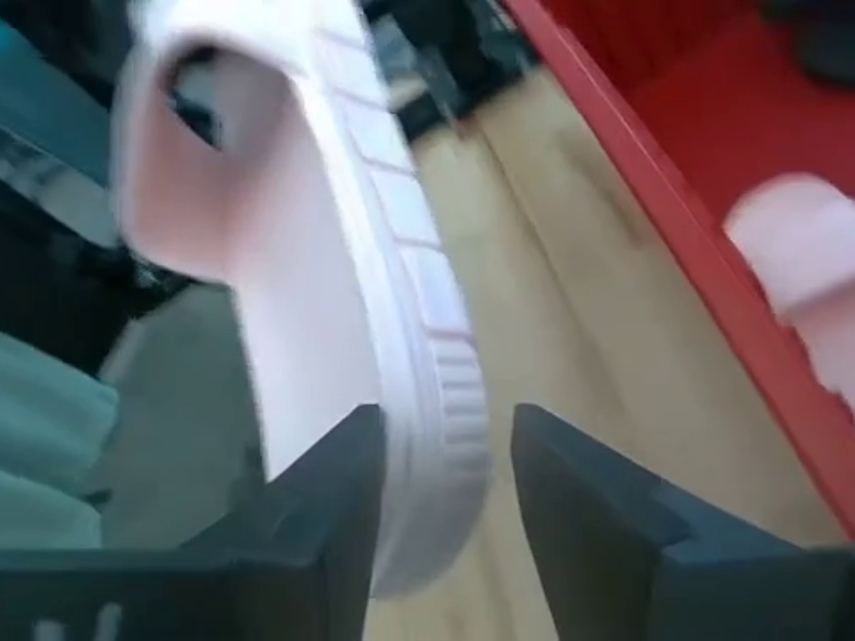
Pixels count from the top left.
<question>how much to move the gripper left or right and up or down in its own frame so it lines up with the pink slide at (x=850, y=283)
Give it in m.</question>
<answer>0.263 to the right, then 0.044 down</answer>
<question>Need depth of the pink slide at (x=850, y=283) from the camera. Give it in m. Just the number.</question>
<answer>0.349</answer>
